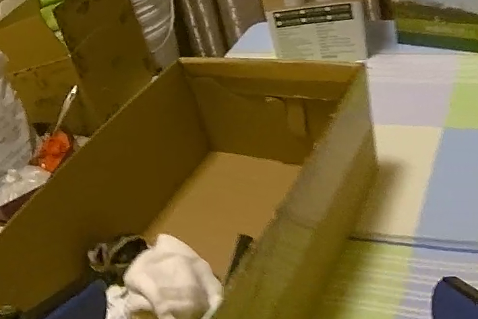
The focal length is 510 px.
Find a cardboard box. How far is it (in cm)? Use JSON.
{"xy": [228, 148], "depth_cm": 59.6}
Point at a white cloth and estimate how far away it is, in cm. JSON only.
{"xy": [171, 284], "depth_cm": 38.8}
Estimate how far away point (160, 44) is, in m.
1.639
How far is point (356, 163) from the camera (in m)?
0.448
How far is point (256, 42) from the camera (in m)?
0.823
